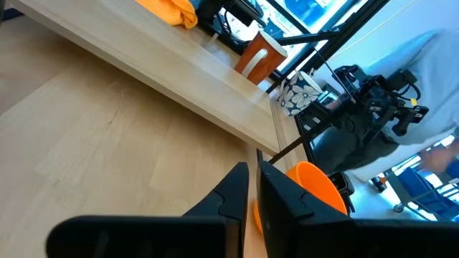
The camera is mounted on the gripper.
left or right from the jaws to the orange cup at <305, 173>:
right
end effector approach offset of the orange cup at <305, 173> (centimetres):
18
